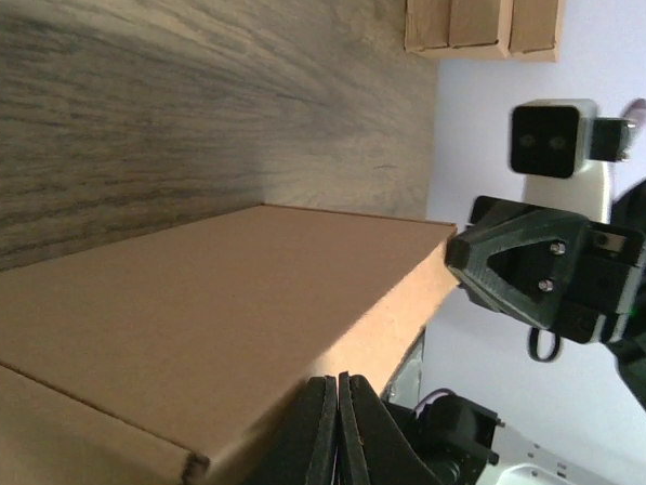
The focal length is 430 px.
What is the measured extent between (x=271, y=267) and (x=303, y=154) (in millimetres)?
187

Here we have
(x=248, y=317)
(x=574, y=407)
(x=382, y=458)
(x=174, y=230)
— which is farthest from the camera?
(x=574, y=407)

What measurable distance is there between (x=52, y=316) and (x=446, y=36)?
0.483 meters

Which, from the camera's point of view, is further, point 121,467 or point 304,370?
point 304,370

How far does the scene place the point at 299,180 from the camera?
0.329m

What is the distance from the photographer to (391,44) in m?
0.458

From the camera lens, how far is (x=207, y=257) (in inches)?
6.74

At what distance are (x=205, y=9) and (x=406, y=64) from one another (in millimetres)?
339

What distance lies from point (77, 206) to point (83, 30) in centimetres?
7.0

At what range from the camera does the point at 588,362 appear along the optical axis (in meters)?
0.656

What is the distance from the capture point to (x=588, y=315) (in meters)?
0.222

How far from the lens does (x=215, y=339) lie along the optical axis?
104 mm

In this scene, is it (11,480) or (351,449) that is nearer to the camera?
(351,449)

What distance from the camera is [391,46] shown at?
45.8 centimetres

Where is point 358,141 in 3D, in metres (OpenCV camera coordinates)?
(0.035, -0.099, 0.416)

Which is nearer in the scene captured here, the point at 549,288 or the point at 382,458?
the point at 382,458

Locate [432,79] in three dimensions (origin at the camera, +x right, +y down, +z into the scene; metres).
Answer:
(0.158, -0.235, 0.608)

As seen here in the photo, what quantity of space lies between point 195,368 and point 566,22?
71.5 cm

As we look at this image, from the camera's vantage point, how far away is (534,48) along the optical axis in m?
0.512

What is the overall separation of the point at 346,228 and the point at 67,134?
0.427 ft

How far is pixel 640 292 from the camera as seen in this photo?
0.293 meters

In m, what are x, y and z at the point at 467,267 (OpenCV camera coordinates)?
(0.069, 0.012, 0.200)

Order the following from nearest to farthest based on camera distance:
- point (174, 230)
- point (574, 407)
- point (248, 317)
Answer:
point (248, 317), point (174, 230), point (574, 407)
